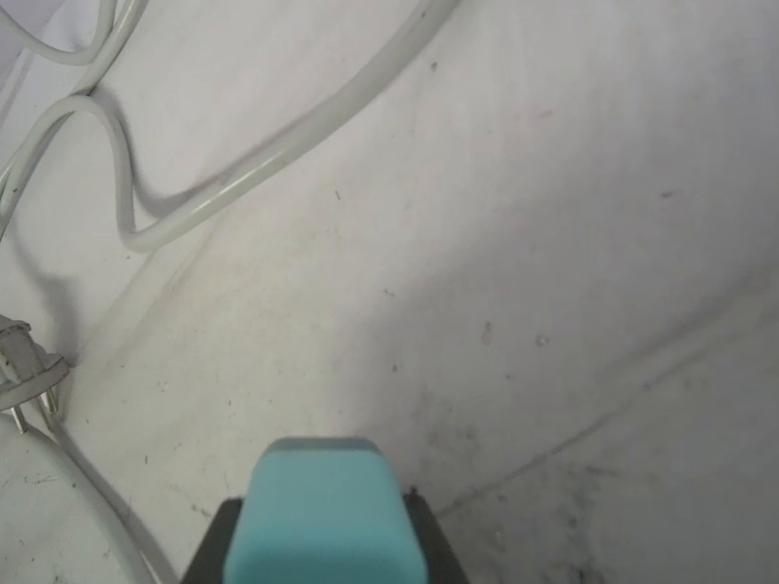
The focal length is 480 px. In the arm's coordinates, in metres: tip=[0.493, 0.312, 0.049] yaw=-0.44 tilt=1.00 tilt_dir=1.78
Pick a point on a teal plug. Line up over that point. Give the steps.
Teal plug: at (324, 580)
Spot straight below the gripper: (389, 498)
Offset right in the picture ≈ 0.026 m (measured in the arm's xy plane; from this camera angle, the point appears left of the landing spot)
Offset up in the picture ≈ 0.002 m
Picture right, in the arm's axes = (cos(yaw), sin(yaw)) = (cos(-0.44), sin(-0.44)) = (0.905, -0.426)
Picture up, in the arm's axes = (-sin(yaw), cos(yaw)) = (0.426, 0.905)
Move = offset right × picture right + offset up × picture up = 0.026 × (0.905, -0.426) + 0.002 × (0.426, 0.905) = (0.024, -0.009) m
Target = tip + move = (0.493, 0.312) + (0.024, -0.009) = (0.517, 0.303) m
Length of the move = √(0.024² + (-0.009)²) = 0.026 m
Lined up to begin with (within 0.02 m)? 0.026 ≥ 0.02, so no
